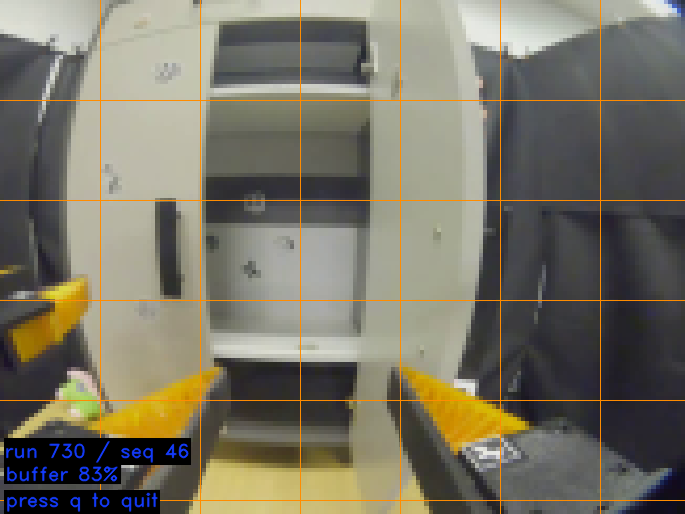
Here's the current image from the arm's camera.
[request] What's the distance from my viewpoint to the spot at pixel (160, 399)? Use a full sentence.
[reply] The camera is separated from the spot at pixel (160, 399) by 4.0in.
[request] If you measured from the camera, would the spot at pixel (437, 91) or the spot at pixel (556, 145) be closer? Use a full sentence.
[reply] In the depth comparison of the spot at pixel (437, 91) and the spot at pixel (556, 145), the closer one is the spot at pixel (437, 91).
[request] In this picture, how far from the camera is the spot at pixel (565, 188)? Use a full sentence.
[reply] From where the picture was taken, the spot at pixel (565, 188) is about 34.0in away.
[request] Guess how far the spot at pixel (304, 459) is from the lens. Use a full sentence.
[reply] The spot at pixel (304, 459) has a depth from the camera of 24.2in.
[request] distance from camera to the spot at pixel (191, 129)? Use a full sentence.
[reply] The picture puts the spot at pixel (191, 129) at a depth of 14.4in.
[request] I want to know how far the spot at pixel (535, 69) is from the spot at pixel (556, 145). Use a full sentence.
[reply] A string stretched from the spot at pixel (535, 69) to the spot at pixel (556, 145) would measure 14.4in.
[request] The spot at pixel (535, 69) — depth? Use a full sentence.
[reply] The spot at pixel (535, 69) has a depth from the camera of 32.7in.
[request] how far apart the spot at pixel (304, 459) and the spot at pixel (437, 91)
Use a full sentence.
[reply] The spot at pixel (437, 91) lies at a distance from the spot at pixel (304, 459) of about 32.3in.
